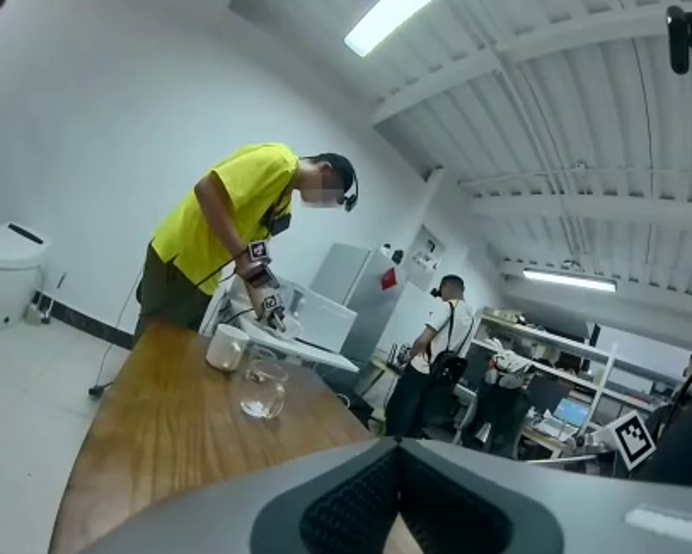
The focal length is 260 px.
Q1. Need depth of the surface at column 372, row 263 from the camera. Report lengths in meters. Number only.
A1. 1.880

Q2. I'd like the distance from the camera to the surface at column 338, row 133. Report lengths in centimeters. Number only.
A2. 224.9

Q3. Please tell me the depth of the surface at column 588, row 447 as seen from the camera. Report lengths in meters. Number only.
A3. 0.207

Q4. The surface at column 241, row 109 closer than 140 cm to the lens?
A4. No

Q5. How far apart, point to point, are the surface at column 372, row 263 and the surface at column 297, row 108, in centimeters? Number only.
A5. 149.0

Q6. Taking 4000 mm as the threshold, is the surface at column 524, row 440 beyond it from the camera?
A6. No

